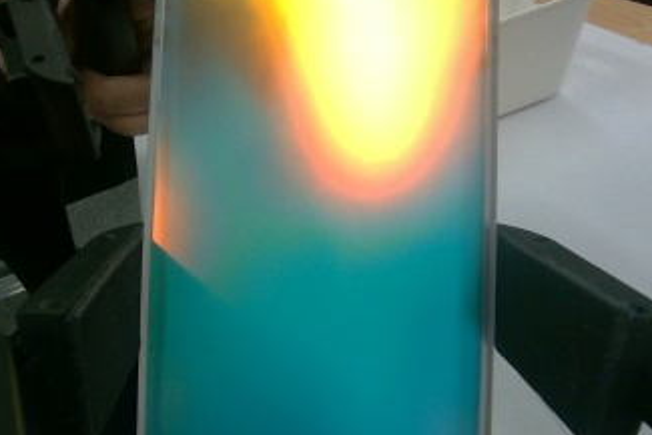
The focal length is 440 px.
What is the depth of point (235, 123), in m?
0.08
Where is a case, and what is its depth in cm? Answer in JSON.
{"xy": [321, 237], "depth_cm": 7.7}
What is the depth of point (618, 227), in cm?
28.0
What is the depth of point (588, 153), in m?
0.33
